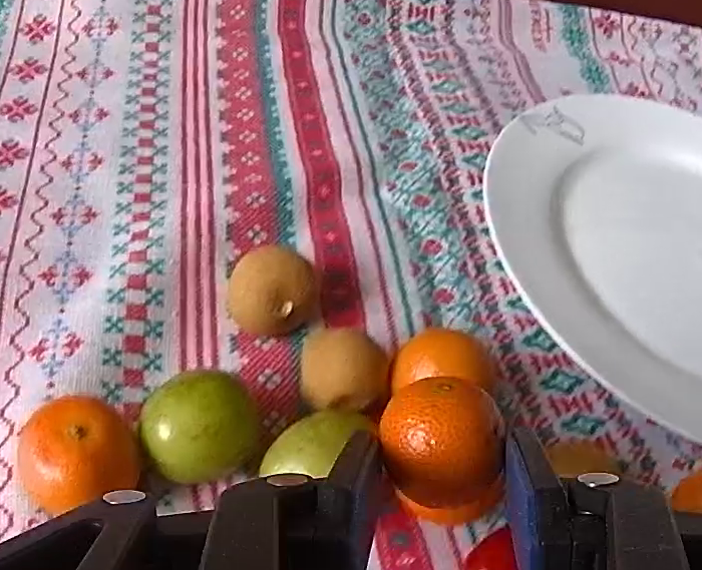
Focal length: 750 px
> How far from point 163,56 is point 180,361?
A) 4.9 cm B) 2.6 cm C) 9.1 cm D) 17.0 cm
D
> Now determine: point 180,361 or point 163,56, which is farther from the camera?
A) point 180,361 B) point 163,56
B
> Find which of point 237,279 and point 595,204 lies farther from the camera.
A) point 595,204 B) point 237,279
A
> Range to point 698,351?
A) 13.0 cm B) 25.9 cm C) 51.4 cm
B
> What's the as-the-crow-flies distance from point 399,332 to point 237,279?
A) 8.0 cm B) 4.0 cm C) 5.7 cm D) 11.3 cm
C
